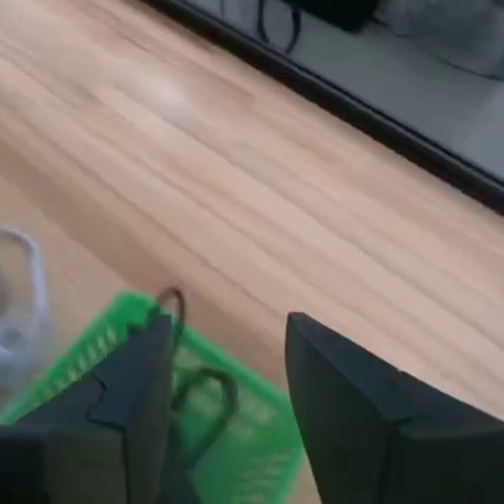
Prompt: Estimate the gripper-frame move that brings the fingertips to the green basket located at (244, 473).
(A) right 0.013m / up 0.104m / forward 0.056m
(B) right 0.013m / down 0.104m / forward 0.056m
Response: B

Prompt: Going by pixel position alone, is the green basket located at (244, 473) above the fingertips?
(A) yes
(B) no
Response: B

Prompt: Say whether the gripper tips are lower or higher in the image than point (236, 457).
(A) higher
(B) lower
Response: A

